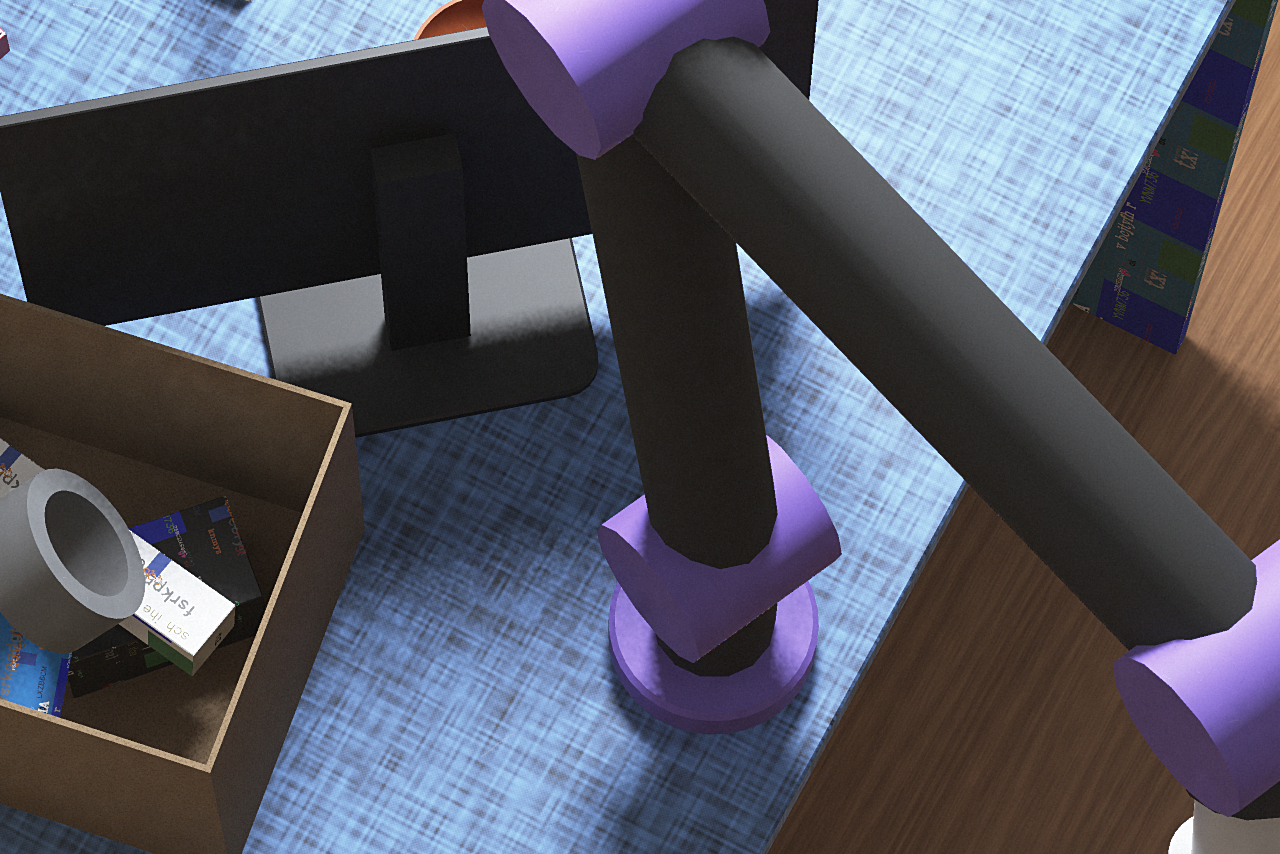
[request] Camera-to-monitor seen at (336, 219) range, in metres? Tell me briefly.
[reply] 3.37 m from the camera.
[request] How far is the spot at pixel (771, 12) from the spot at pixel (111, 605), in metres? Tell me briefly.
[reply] About 0.56 m.
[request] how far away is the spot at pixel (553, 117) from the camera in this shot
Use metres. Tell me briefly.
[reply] Around 2.81 m.
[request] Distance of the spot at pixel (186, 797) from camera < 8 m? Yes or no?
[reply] yes
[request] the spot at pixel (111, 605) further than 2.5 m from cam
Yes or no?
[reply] yes
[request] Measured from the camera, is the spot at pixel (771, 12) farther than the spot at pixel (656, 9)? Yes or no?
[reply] yes
